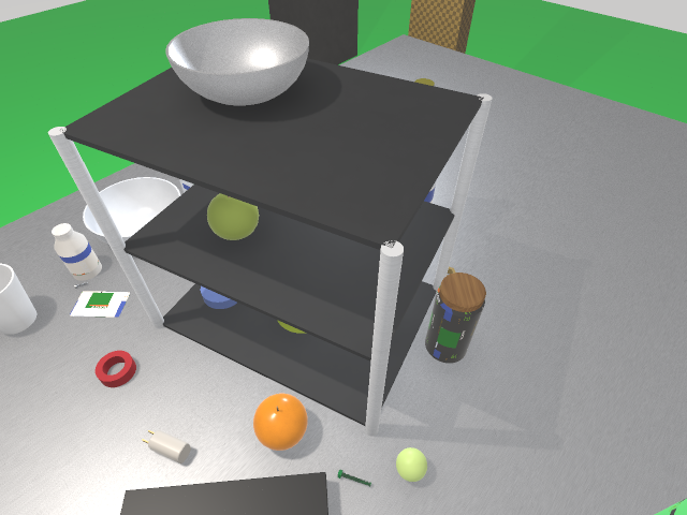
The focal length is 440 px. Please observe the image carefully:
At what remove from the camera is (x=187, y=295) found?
77.2 cm

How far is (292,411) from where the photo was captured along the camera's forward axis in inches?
22.47

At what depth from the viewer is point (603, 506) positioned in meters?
0.55

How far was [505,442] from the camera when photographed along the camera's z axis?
60.5 centimetres

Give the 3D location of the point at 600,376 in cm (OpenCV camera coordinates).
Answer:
(39.1, 18.1, 67.3)

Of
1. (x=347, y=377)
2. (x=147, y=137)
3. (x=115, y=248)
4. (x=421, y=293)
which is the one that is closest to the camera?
(x=147, y=137)

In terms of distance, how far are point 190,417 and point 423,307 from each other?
0.40 m

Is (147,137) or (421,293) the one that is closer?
(147,137)

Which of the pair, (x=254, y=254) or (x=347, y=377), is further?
(x=347, y=377)

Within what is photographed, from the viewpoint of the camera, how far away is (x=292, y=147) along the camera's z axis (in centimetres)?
45.3

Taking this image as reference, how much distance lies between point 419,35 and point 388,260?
153.8 centimetres

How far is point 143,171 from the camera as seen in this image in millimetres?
1034

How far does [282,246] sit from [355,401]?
248 mm

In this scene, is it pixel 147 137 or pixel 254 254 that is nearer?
pixel 147 137

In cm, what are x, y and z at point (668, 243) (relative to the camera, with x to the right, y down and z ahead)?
(63.8, -2.8, 86.9)

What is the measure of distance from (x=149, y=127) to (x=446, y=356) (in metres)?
0.51

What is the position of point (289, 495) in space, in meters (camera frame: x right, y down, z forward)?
(-0.065, 0.285, 0.529)

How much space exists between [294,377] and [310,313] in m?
0.18

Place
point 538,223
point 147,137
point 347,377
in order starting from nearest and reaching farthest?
point 147,137 → point 347,377 → point 538,223

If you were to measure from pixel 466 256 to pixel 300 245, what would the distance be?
14.90 inches

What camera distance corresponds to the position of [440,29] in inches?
61.43

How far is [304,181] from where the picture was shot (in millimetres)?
414

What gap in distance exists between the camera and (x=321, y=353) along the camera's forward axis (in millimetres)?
693
